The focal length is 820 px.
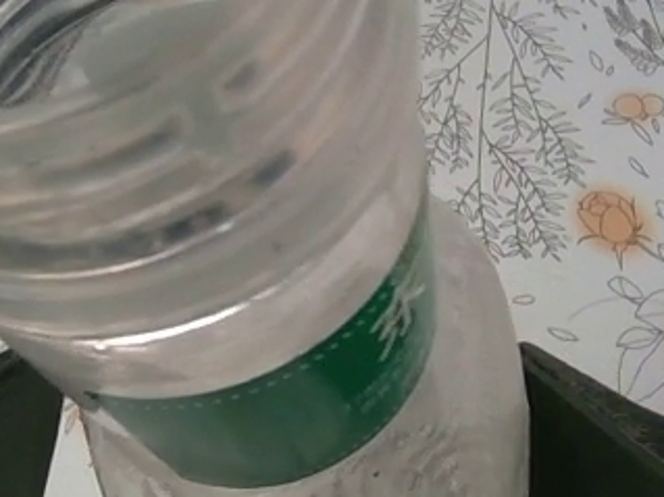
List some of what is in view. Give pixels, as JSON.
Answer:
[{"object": "uncapped clear bottle", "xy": [202, 219]}]

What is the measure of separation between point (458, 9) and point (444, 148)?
0.064 m

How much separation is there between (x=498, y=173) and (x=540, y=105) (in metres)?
0.032

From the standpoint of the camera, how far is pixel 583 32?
29.8cm

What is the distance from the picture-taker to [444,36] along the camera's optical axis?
304 millimetres

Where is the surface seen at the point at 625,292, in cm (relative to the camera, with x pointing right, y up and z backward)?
(8.7, -1.3, -24.8)

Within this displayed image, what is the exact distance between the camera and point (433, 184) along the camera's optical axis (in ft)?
0.895

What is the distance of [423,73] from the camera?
0.296 m

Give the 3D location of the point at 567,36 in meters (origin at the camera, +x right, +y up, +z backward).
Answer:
(0.084, 0.076, -0.298)

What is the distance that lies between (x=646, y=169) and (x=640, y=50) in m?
0.050

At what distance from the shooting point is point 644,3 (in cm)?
30.1

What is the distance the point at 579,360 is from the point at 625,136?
8.2 centimetres

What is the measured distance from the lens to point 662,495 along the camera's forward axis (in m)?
0.087

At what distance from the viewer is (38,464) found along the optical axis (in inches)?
5.30

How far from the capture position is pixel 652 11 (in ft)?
0.982
